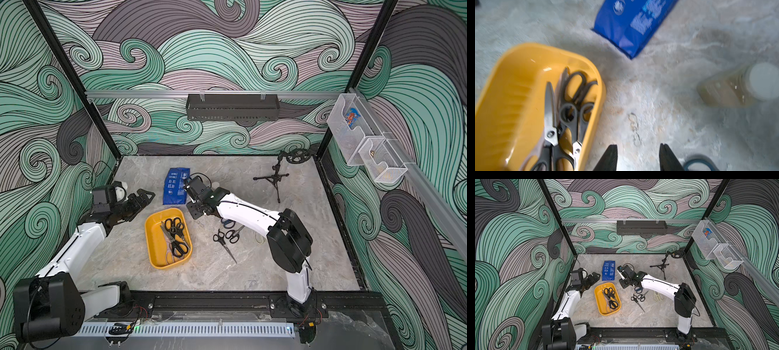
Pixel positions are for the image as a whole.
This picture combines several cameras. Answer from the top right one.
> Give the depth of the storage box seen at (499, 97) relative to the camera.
roughly 7.2 in
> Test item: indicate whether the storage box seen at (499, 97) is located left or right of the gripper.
left
